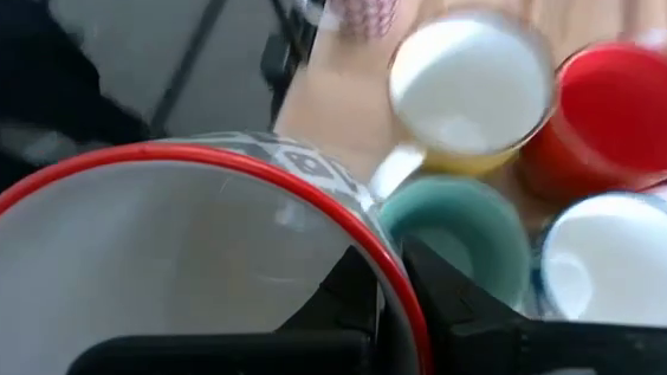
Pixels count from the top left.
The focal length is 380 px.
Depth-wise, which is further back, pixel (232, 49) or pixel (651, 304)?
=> pixel (232, 49)
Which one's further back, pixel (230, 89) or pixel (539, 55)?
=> pixel (230, 89)
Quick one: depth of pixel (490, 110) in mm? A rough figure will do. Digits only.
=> 204
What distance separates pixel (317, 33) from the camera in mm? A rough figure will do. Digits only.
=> 430
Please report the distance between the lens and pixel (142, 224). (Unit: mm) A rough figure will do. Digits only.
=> 123
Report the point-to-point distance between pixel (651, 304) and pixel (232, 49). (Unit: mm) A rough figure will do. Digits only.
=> 1437
